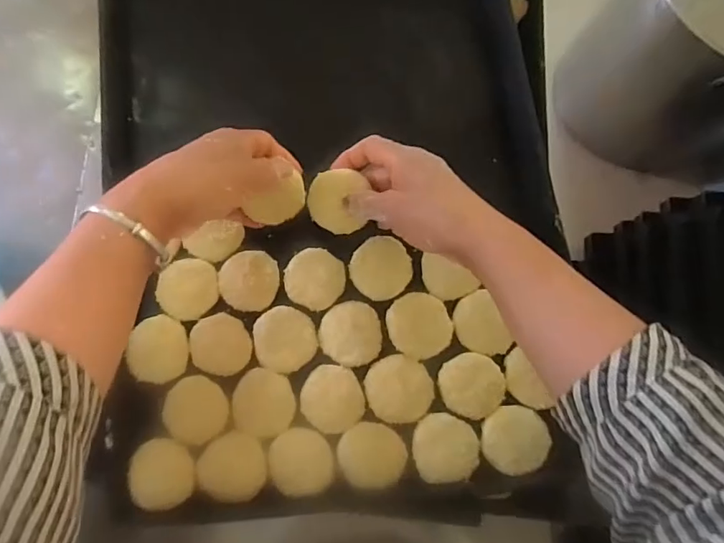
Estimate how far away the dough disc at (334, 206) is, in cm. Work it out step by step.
Endpoints: (338, 169), (338, 235)
Actual size: about 5.9 cm
Size in the image = 235 - 169 = 66 px
Focal length: about 510 px
Depth = focal length * actual size / size in the image = 510 * 5.9 / 66 = 45.6 cm
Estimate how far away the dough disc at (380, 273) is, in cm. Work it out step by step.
Endpoints: (380, 235), (380, 302)
Actual size: about 6.3 cm
Size in the image = 302 - 235 = 67 px
Depth = focal length * actual size / size in the image = 510 * 6.3 / 67 = 48.0 cm
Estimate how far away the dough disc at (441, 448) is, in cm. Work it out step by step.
Endpoints: (445, 413), (445, 484)
Actual size: about 6.1 cm
Size in the image = 484 - 413 = 71 px
Depth = focal length * actual size / size in the image = 510 * 6.1 / 71 = 43.8 cm
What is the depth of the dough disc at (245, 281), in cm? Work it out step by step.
Endpoints: (248, 250), (248, 313)
Actual size: about 5.9 cm
Size in the image = 313 - 250 = 63 px
Depth = focal length * actual size / size in the image = 510 * 5.9 / 63 = 47.8 cm
